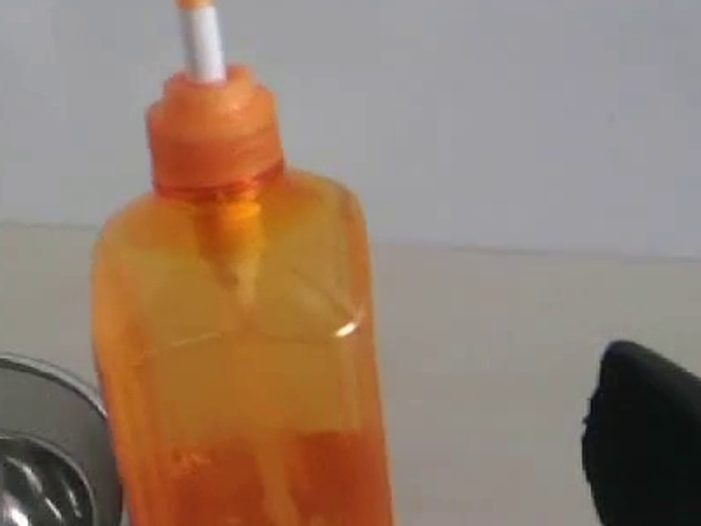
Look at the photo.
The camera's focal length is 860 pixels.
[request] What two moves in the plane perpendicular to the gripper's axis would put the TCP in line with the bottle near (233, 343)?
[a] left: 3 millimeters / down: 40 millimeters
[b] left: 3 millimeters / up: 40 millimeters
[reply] [a]
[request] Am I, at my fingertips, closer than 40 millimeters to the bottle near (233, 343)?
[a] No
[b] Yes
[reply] [a]
